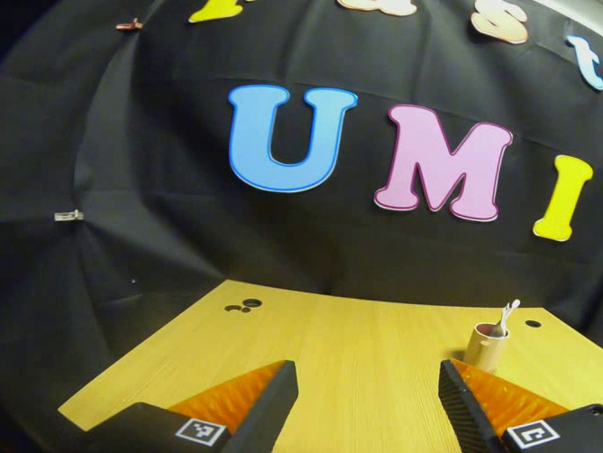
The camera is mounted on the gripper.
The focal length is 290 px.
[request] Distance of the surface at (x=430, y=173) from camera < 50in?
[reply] Yes
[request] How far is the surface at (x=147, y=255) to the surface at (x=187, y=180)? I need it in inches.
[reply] 11in
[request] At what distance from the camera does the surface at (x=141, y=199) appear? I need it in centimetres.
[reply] 80cm
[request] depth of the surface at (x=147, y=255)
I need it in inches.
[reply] 31in
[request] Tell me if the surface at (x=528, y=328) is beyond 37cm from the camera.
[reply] Yes
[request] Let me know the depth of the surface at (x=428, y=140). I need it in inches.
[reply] 26in
